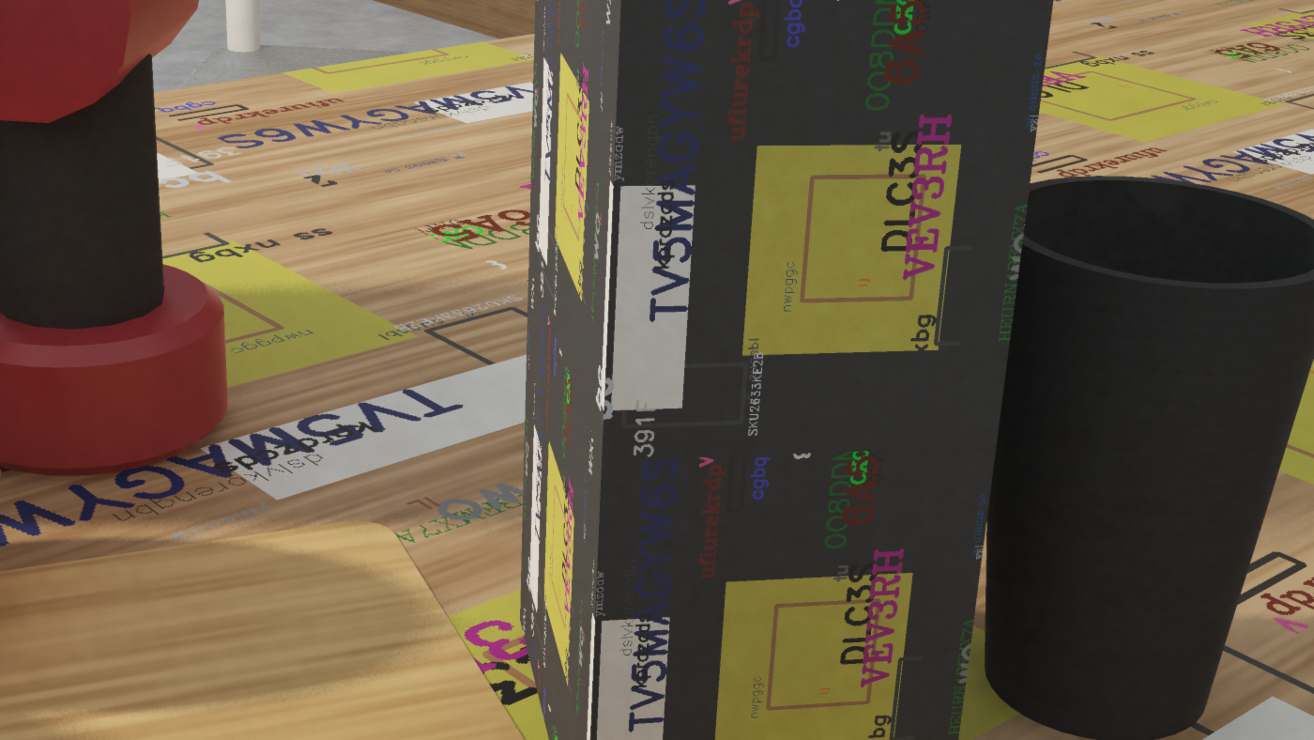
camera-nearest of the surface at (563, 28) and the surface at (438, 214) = surface at (563, 28)
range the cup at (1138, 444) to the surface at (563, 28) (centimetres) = 13.2
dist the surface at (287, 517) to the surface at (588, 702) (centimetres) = 15.9
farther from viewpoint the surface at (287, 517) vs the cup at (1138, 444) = surface at (287, 517)
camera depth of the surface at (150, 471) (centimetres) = 49.3
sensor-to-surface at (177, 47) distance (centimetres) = 354.5
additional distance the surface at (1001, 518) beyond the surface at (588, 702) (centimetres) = 6.2
